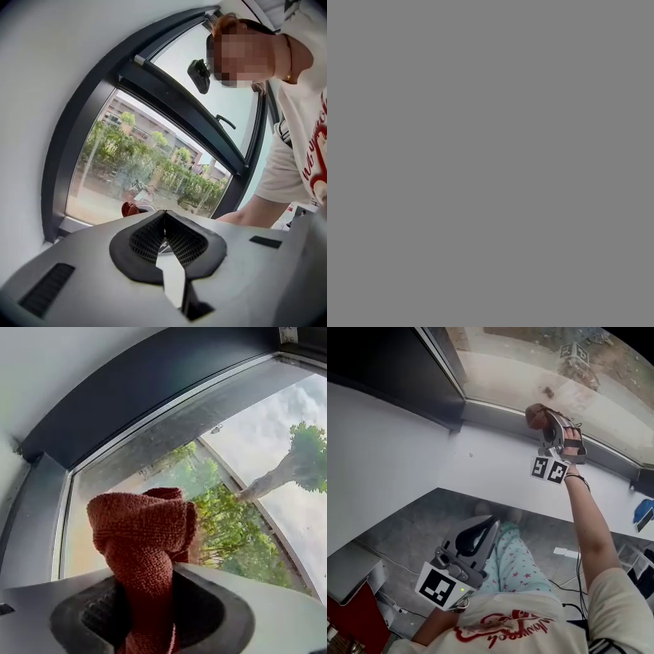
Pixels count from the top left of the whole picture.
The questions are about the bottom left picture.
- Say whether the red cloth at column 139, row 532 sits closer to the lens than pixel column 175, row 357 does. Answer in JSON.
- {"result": true}
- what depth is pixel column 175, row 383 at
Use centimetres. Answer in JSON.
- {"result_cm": 24.3}
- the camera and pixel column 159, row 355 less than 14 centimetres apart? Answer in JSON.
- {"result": false}
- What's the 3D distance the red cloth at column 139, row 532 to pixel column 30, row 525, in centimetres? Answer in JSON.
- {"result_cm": 19.4}
